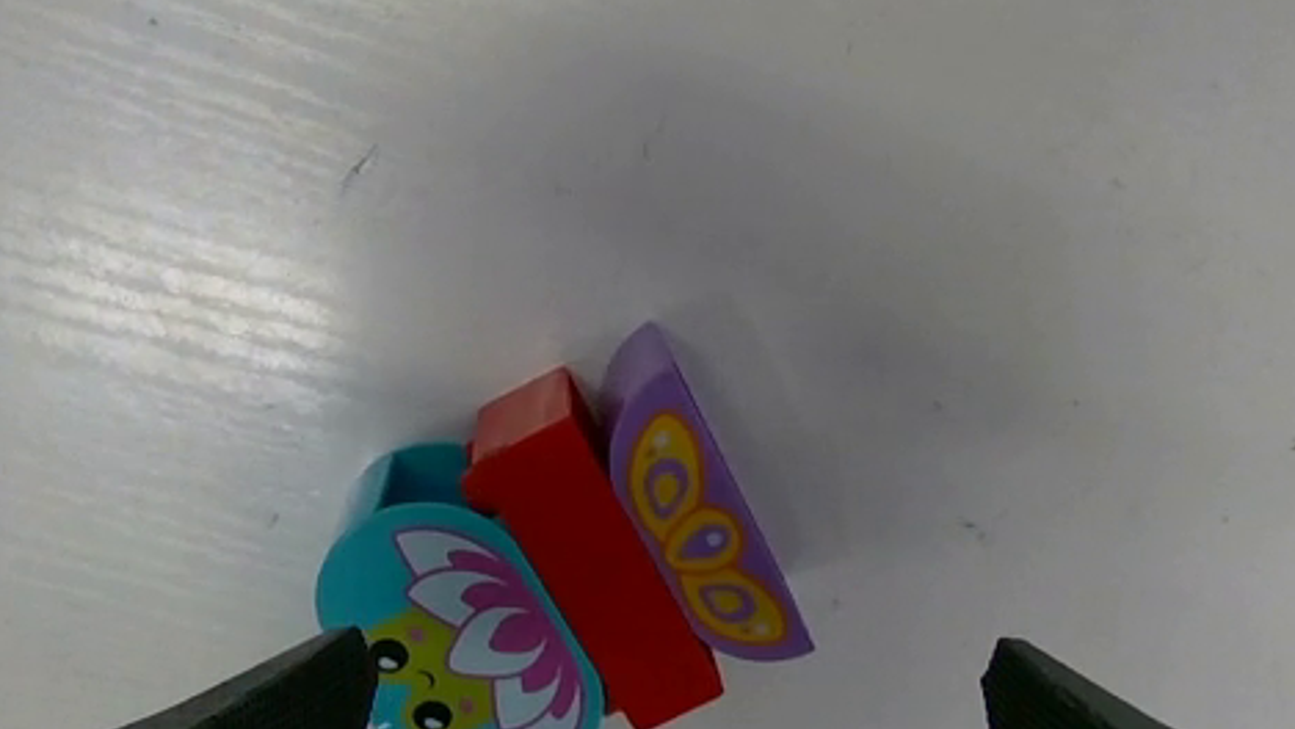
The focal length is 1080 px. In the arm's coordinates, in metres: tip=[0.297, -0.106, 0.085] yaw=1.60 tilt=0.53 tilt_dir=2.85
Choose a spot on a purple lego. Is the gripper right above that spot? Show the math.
Purple lego: at (680, 492)
Going straight down, the gripper lands at: (639, 531)
Offset right in the picture ≈ 0.007 m
Offset up in the picture ≈ 0.007 m
Picture right, in the arm's axes = (cos(yaw), sin(yaw)) = (cos(1.60), sin(1.60)) = (-0.029, 1.000)
Picture up, in the arm's axes = (-sin(yaw), cos(yaw)) = (-1.000, -0.029)
Move = offset right × picture right + offset up × picture up = 0.007 × (-0.029, 1.000) + 0.007 × (-1.000, -0.029) = (-0.007, 0.007) m
Goal = tip + move = (0.297, -0.106) + (-0.007, 0.007) = (0.290, -0.099) m
Length of the move = √((-0.007)² + 0.007²) = 0.010 m
Lined up (within 0.02 m)? 0.010 < 0.02, so yes
